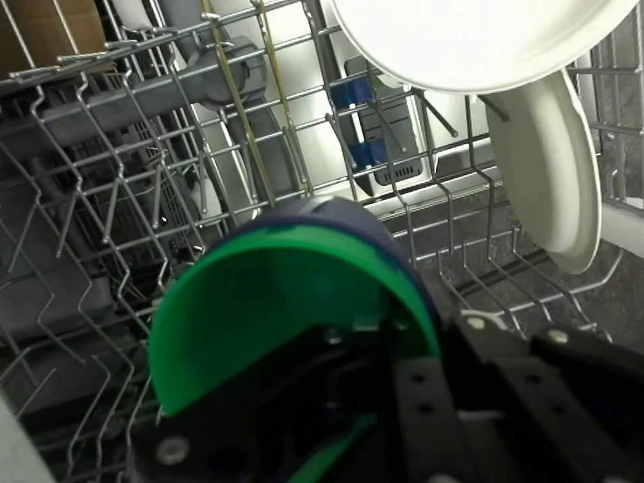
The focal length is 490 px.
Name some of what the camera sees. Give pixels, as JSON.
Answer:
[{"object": "green cup", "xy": [259, 282]}, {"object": "blue cup", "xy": [326, 210]}]

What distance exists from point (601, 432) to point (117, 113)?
38.7 centimetres

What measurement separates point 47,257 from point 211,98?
0.703 feet

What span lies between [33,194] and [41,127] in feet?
0.23

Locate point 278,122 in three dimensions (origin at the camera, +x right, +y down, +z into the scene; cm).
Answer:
(-3.8, -10.3, 42.6)

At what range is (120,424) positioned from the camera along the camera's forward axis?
416 mm

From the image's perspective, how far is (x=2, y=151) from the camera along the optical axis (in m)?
0.37

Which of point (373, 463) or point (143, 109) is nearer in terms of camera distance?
point (373, 463)

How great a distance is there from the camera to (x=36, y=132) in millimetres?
374

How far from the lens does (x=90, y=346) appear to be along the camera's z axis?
0.47 meters

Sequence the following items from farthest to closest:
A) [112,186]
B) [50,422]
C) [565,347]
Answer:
[50,422], [112,186], [565,347]

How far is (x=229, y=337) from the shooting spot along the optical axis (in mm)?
174

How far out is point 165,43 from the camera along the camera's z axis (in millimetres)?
358

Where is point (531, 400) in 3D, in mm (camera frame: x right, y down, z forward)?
(39, 29, 91)

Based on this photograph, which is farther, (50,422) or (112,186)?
(50,422)

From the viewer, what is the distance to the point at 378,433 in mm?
93

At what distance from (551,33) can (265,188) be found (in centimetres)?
24.0

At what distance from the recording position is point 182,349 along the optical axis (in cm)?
14.9
